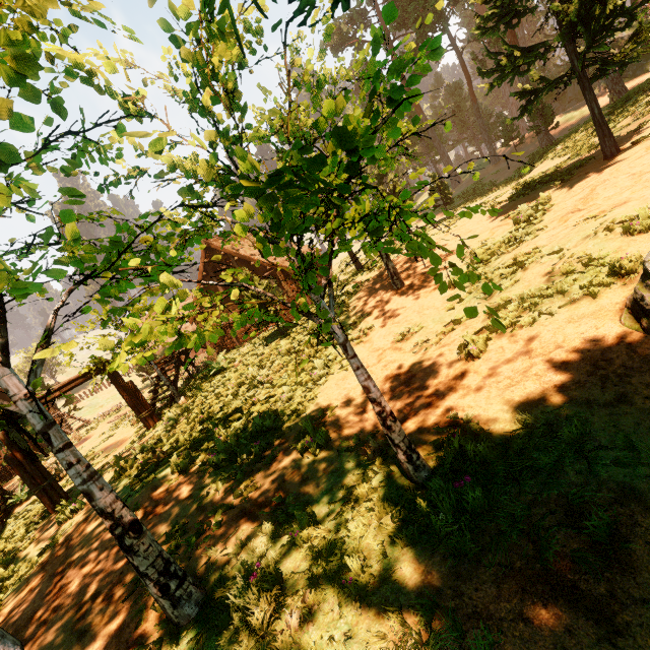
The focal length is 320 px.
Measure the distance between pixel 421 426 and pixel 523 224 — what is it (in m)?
8.42

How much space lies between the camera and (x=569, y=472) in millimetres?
3094

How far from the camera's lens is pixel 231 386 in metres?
11.7

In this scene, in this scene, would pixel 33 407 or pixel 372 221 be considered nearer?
pixel 372 221

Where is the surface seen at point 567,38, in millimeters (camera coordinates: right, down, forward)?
(7022, -8318, 9422)

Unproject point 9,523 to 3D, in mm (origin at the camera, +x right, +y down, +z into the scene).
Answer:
(-11689, 7360, 12047)

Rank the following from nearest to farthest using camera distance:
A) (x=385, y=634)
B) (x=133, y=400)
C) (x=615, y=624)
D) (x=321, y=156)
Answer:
1. (x=321, y=156)
2. (x=615, y=624)
3. (x=385, y=634)
4. (x=133, y=400)

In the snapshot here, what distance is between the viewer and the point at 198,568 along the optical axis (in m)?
4.64

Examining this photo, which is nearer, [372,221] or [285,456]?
[372,221]

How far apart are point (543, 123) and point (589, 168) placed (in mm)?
16281

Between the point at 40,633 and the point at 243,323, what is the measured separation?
258 inches

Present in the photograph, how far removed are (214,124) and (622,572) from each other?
4971 millimetres

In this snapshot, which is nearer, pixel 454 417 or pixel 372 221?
pixel 372 221

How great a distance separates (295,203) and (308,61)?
1.34 m

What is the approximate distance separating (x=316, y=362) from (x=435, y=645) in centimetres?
724

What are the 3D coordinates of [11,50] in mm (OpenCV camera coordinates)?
(-2401, -2105, 2490)

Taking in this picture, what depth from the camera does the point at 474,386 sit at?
5.16 m

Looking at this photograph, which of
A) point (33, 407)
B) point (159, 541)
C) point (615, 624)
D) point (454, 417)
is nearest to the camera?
point (615, 624)

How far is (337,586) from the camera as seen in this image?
3213 mm

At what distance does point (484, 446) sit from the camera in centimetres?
373

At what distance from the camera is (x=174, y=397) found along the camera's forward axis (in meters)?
14.6

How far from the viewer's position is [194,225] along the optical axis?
13.6 feet

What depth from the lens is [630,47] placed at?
9898 millimetres
